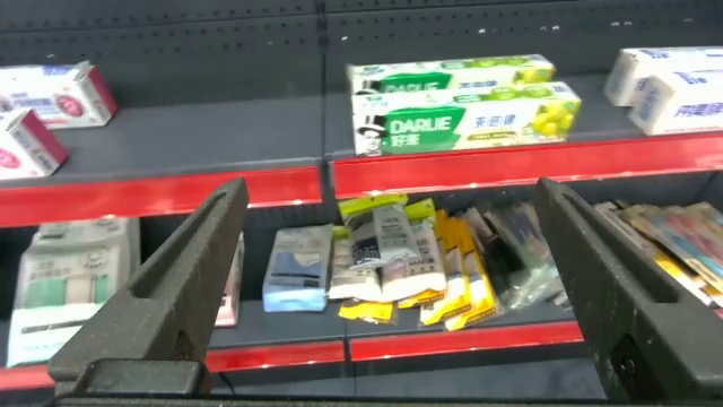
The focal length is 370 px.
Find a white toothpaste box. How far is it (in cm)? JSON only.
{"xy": [679, 105], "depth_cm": 37.9}
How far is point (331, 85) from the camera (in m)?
0.511
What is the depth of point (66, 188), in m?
0.376
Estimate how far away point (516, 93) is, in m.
0.382
